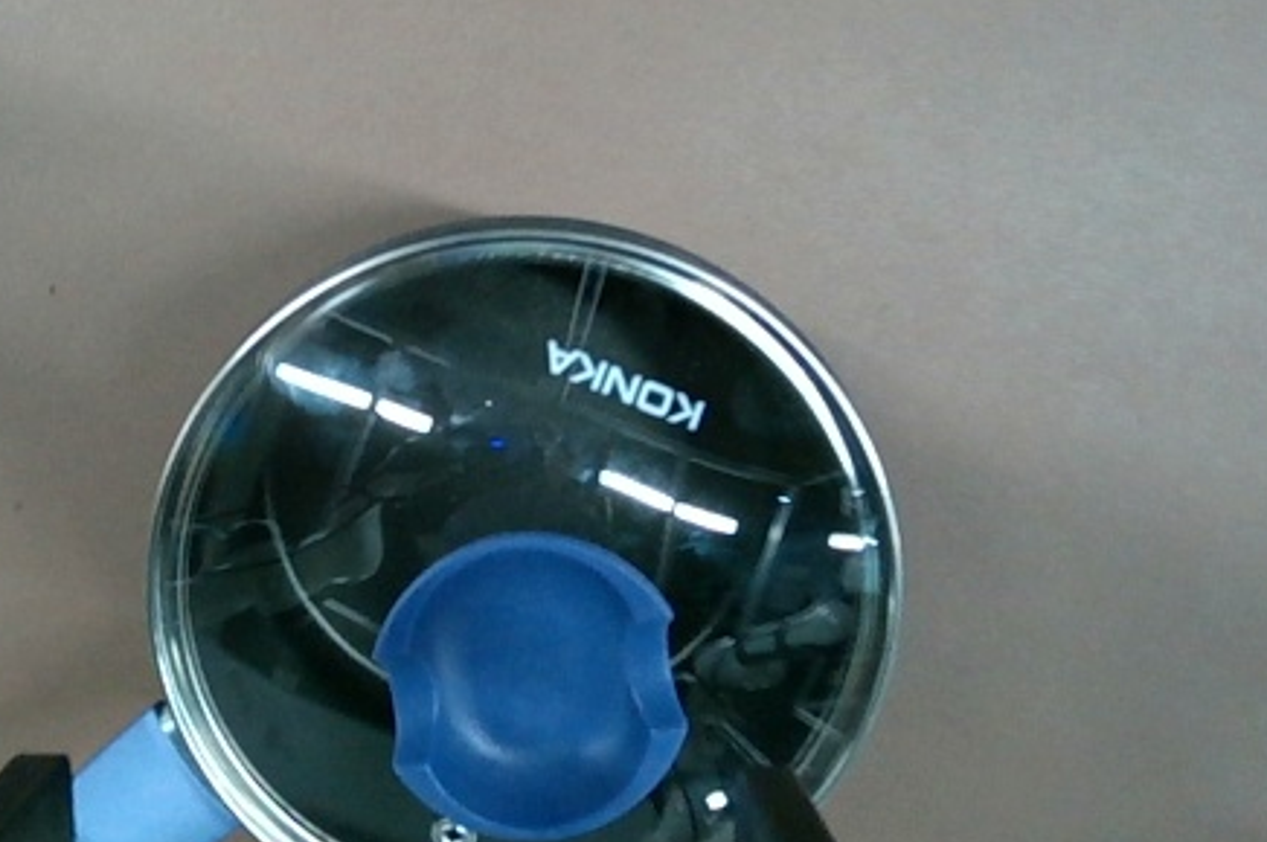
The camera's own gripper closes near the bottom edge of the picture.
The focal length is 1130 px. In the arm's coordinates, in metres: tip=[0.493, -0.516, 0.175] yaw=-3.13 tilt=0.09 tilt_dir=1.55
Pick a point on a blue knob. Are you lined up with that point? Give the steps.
Blue knob: at (524, 686)
Where the gripper would land: (422, 693)
Gap right in the image ≈ 0.019 m
Gap up in the image ≈ 0.001 m
Image right, in the arm's axes = (cos(yaw), sin(yaw)) = (cos(-3.13), sin(-3.13)) = (-1.000, -0.012)
Image up, in the arm's axes = (-sin(yaw), cos(yaw)) = (0.012, -1.000)
Move = gap right · image right + gap up · image up = 0.019 · (-1.000, -0.012) + 0.001 · (0.012, -1.000) = (-0.019, -0.001) m
New position = tip + move = (0.493, -0.516) + (-0.019, -0.001) = (0.474, -0.517) m
Length of the move = √((-0.019)² + (-0.001)²) = 0.019 m
Lined up (within 0.02 m)? 0.019 < 0.02, so yes
